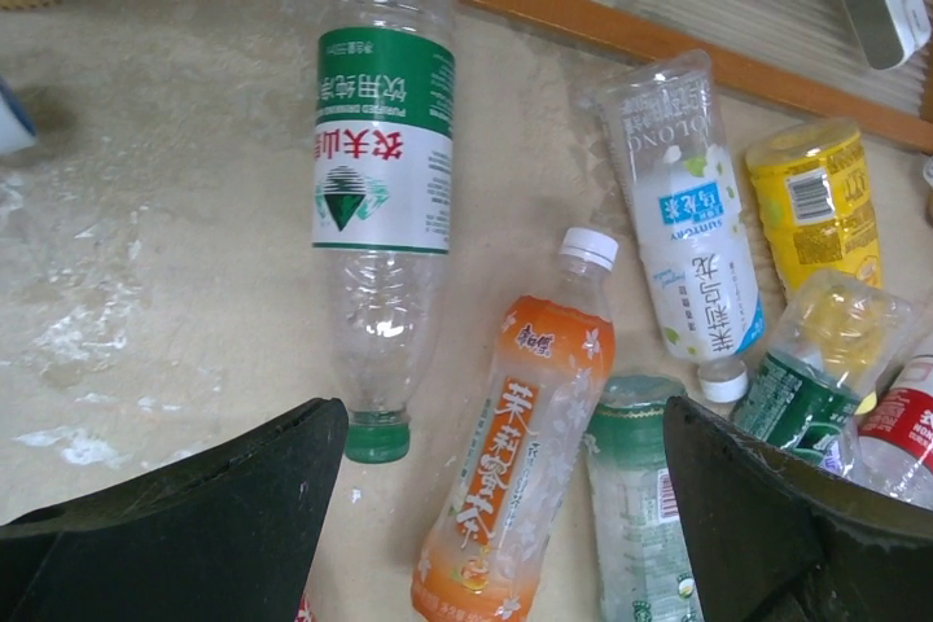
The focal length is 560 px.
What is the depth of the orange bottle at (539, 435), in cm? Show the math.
True size: about 5.3 cm
Endpoints: (479, 415), (578, 448)
Size in the image = sqrt((578 - 479)^2 + (448 - 415)^2) = 104 px
Distance = focal length * true size / size in the image = 560 * 5.3 / 104 = 28.5 cm
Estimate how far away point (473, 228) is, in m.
0.317
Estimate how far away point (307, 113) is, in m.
0.277
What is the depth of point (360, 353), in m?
0.253
